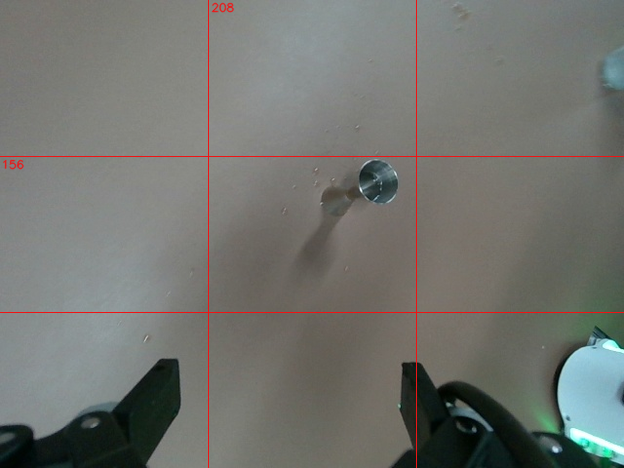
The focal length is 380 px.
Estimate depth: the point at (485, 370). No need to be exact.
About 567 millimeters

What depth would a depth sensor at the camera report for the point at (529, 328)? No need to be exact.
About 603 millimeters

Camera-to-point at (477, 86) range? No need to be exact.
About 606 millimeters

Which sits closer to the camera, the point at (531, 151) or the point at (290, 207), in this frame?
The point at (290, 207)

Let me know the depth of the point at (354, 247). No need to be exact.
About 510 millimeters

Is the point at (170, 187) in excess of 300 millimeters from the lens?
Yes

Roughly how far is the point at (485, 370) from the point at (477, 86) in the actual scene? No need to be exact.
About 446 millimeters

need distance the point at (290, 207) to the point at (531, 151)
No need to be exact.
About 439 millimeters

